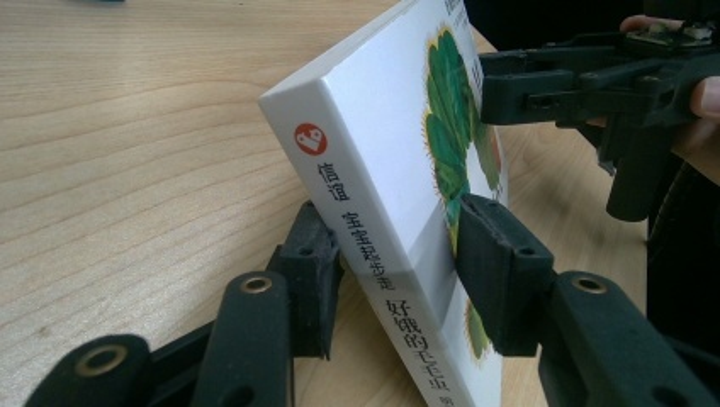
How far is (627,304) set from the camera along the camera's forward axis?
61 millimetres

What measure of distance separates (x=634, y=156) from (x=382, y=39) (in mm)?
208

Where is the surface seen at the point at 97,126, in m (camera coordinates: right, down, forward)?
(-0.092, -0.027, 0.128)

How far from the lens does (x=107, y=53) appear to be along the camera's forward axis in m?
0.148

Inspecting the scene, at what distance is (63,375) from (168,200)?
3.34 inches

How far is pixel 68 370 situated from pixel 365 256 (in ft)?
0.176

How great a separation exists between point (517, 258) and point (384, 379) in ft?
0.282

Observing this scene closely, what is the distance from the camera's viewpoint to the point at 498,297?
0.075 metres

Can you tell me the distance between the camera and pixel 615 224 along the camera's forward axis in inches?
13.22

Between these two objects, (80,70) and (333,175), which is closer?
(333,175)

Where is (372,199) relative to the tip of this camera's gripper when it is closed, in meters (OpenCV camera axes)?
(-0.007, -0.008, -0.040)

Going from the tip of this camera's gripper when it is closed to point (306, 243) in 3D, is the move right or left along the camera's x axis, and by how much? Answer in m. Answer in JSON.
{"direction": "left", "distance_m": 0.021}

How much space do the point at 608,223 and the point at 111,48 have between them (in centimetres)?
38.1

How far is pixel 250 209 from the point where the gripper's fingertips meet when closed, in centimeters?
5.9

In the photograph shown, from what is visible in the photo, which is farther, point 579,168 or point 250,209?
point 579,168

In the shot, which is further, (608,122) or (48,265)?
(608,122)

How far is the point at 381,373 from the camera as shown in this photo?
0.134 m

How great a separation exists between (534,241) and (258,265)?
0.303ft

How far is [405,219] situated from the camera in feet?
0.263

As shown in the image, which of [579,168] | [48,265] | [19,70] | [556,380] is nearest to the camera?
[556,380]

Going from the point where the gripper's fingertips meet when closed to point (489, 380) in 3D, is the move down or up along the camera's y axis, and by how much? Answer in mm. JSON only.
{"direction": "down", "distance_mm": 49}

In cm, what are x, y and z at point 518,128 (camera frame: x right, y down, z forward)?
(14.7, -7.1, 34.3)

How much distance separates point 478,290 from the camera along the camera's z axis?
0.085 meters

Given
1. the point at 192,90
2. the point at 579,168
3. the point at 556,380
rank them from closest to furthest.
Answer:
1. the point at 556,380
2. the point at 192,90
3. the point at 579,168

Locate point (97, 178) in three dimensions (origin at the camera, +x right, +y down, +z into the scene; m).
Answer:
(-0.085, -0.008, 0.118)

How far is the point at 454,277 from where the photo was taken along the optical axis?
99 millimetres

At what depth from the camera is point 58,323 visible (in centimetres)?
9.3
